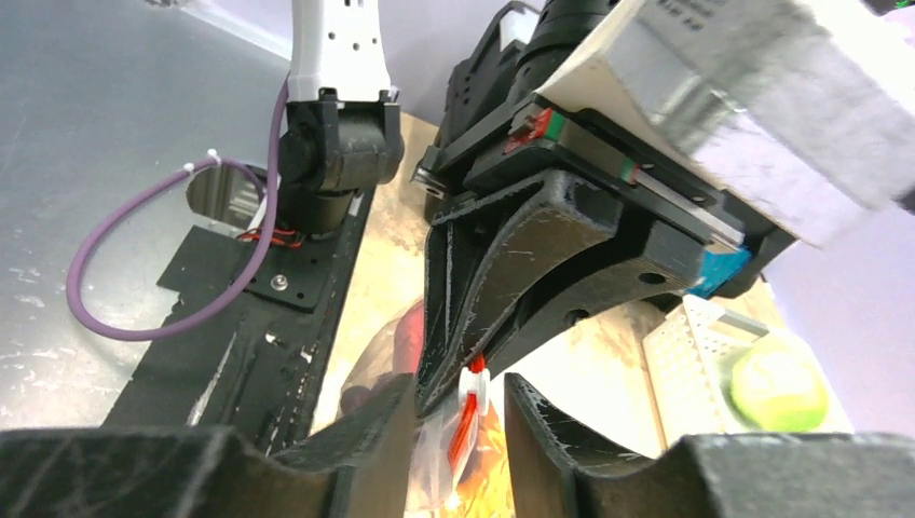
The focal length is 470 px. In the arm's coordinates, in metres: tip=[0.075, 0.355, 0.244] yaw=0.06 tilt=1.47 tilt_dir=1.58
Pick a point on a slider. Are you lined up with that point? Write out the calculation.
Slider: at (474, 380)
Where the gripper would land if it went straight down: (458, 380)
Error right in the picture ≈ 0.017 m
Error up in the picture ≈ 0.014 m
Picture right, in the arm's axes = (cos(yaw), sin(yaw)) = (cos(0.06), sin(0.06)) = (0.998, 0.060)
Picture up, in the arm's axes = (-sin(yaw), cos(yaw)) = (-0.060, 0.998)
Move = error right × picture right + error up × picture up = 0.017 × (0.998, 0.060) + 0.014 × (-0.060, 0.998) = (0.016, 0.015) m
Goal = tip + move = (0.075, 0.355) + (0.016, 0.015) = (0.091, 0.370) m
Distance to move = √(0.016² + 0.015²) = 0.022 m
Lined up (within 0.02 m)? 0.022 ≥ 0.02, so no
